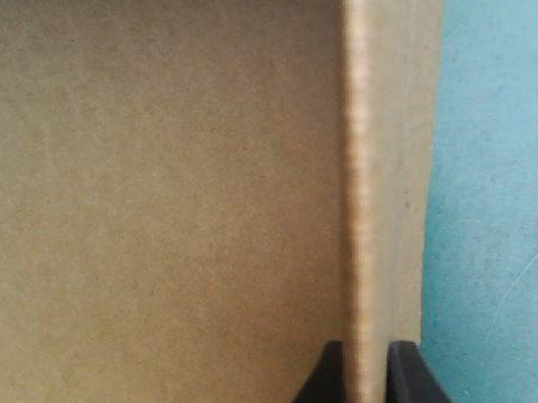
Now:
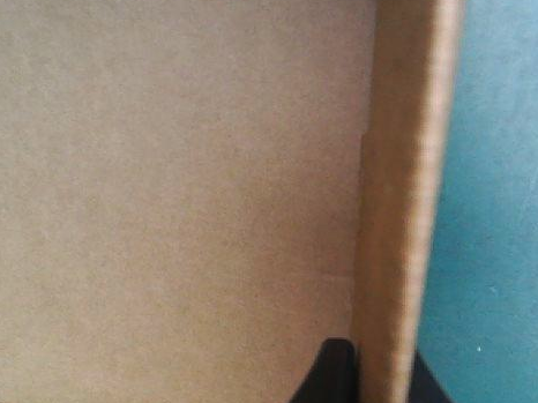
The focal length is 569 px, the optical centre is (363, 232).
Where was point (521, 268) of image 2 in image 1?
[485, 378]
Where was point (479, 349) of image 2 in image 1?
out of view
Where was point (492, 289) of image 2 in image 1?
[465, 391]
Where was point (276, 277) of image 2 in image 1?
hidden
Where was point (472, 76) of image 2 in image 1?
[458, 247]
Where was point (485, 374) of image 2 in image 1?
out of view
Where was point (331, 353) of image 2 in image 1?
on the gripper
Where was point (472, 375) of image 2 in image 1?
out of view
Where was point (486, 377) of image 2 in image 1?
out of view
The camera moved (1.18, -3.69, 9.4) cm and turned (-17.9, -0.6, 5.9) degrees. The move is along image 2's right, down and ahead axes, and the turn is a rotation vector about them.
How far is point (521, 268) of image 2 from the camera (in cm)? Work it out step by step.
Same point in image 1: (485, 378)
Lens distortion: small
Corrected for the turn = (485, 378) rotated by (17.9, 0.6, -5.9) degrees = (493, 184)
Parallax in y = 184 - 268 = -84 px
Pixels from centre = 184 - 232 = -48 px
Depth = (focal length × move down - pixels from centre × move ahead) / parallax = (569 × (-3.69) - (-48) × 9.4) / (-84) = (-2099.61 - (-451.2)) / (-84) = -1648.41 / (-84) = 19.6 cm
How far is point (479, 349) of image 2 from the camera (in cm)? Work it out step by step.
Same point in image 1: out of view, so can't triangulate
Estimated depth ≈ 20.1 cm
